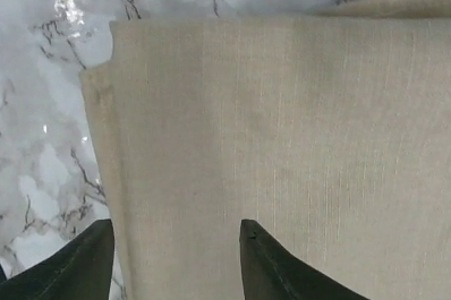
Robot, how far forward along the gripper's axis is the cloth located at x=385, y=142 from your fingertips?
It's 2.5in.
What's the lateral misalignment of the cloth relative to the jaws?
3.8in right, more or less.
